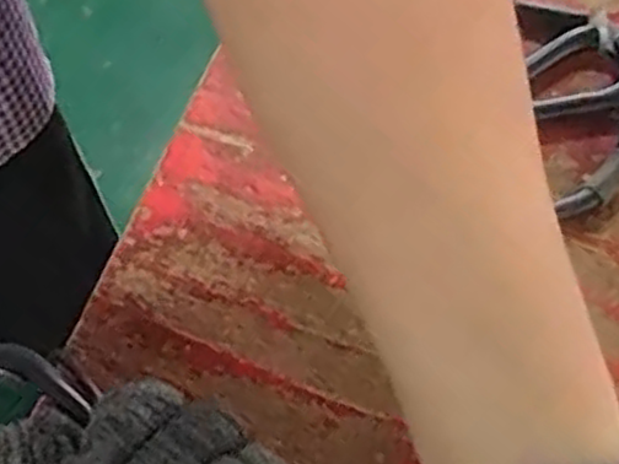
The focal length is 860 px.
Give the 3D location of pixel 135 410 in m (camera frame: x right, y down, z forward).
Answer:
(-0.048, 0.049, 0.240)

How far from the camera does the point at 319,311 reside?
0.330 metres

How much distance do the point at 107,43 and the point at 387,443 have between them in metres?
1.113

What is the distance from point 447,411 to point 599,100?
195 mm

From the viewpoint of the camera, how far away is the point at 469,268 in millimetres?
233

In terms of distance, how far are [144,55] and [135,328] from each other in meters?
1.049

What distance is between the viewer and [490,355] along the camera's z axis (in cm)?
23.1

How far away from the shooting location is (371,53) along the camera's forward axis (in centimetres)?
23.0

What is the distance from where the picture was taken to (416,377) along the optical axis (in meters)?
0.240

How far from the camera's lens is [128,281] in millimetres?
335

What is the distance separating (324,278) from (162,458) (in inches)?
4.76

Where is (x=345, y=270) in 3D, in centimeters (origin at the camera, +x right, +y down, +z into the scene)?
(1.0, 1.1, 25.2)

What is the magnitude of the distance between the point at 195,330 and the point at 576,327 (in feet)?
0.481

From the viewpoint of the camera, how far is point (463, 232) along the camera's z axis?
23.4cm

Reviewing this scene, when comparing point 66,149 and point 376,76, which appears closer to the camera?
point 376,76

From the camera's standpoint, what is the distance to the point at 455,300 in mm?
232

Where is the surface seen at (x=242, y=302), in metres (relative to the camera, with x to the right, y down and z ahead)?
(-0.026, 0.027, 0.332)

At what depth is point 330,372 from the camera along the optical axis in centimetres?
32.1

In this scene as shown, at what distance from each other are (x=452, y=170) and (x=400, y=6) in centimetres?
4.6
